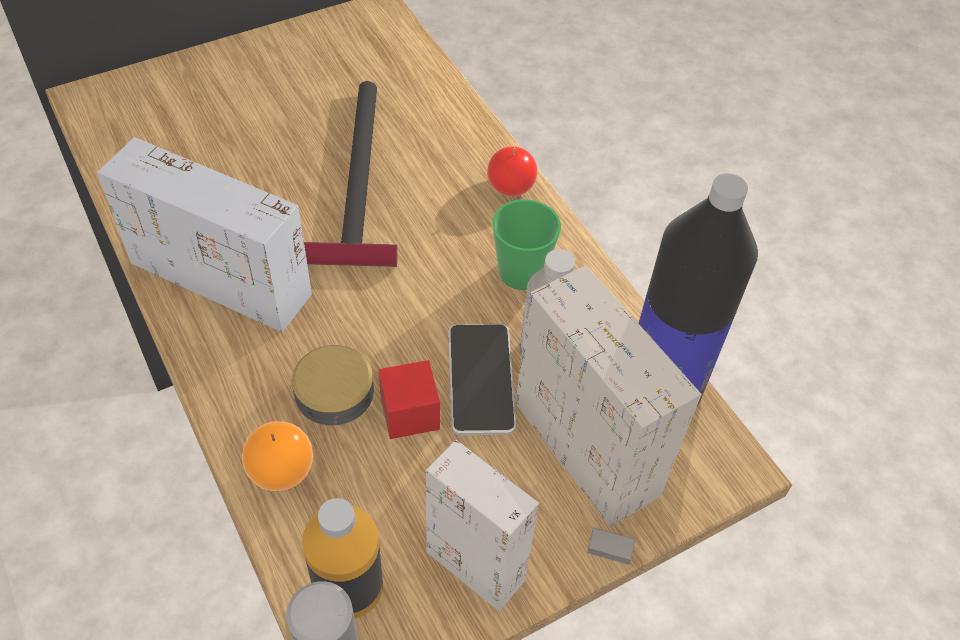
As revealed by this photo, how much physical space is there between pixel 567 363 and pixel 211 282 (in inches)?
17.19

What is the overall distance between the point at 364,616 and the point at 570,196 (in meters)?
1.512

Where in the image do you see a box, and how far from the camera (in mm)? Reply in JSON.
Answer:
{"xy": [478, 524], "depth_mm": 841}

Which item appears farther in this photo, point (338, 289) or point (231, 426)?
point (338, 289)

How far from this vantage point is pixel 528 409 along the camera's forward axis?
3.467 feet

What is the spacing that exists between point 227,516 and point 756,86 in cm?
168.4

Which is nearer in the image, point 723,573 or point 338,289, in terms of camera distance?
point 338,289

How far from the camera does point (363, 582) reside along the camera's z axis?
2.888 ft

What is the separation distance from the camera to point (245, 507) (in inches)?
39.34

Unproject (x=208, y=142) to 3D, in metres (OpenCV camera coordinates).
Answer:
(-0.354, -0.231, 1.306)

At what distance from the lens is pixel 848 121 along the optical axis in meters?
2.498

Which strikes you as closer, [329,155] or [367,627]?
[367,627]

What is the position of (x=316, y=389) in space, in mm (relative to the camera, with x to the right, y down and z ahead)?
(-170, 72, 1044)

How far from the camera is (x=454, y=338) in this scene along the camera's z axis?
3.684 ft

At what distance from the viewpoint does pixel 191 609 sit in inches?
66.70

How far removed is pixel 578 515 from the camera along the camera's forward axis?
3.307 feet

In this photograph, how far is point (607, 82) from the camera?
2551mm

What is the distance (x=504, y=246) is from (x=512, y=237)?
72 millimetres

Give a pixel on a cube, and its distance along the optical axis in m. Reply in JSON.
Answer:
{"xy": [409, 399], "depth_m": 1.019}
